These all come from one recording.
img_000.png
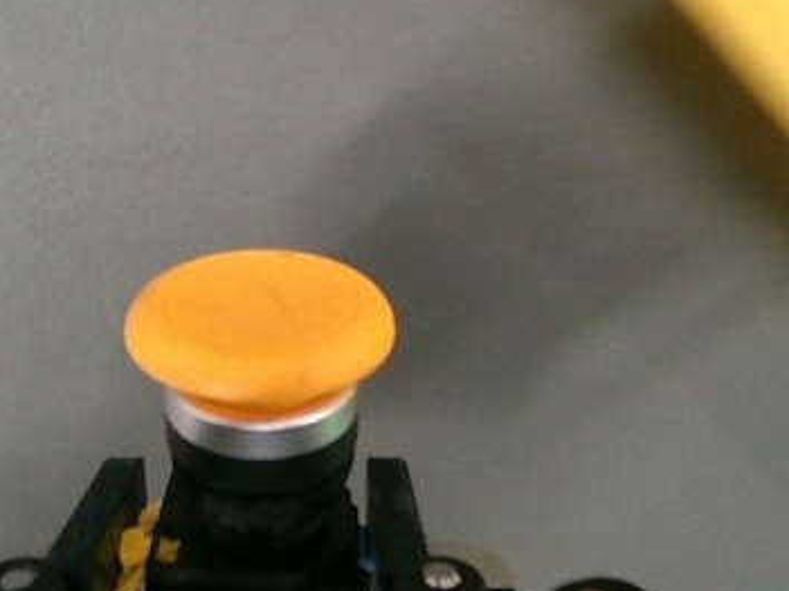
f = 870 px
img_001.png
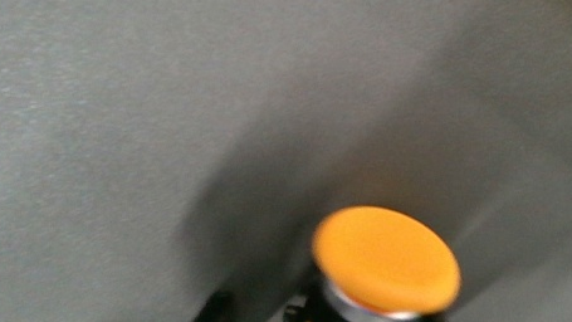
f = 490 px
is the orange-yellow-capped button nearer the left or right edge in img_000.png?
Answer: left
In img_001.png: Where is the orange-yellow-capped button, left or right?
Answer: right
